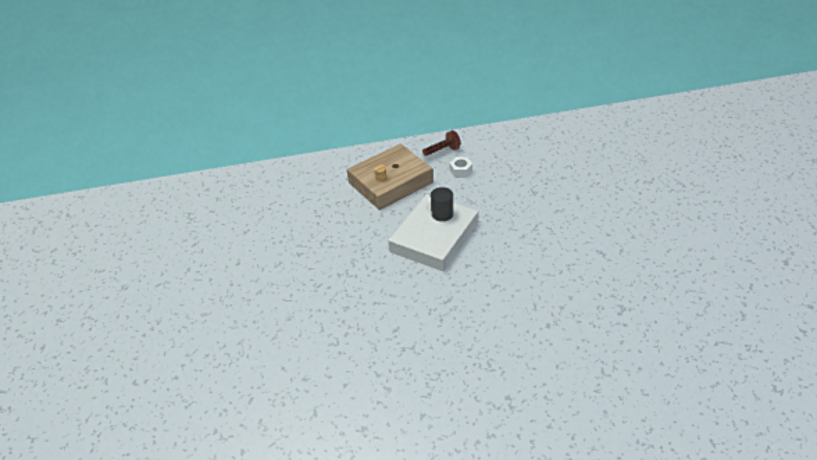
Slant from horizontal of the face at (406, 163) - 1 deg
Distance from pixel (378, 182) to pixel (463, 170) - 8.4cm
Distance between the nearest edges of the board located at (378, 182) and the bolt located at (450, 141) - 1.4cm
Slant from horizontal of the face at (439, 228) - 1 deg
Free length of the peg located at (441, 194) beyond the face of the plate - 2.3cm
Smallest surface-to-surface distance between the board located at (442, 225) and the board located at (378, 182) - 2.3cm
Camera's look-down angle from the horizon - 43 deg
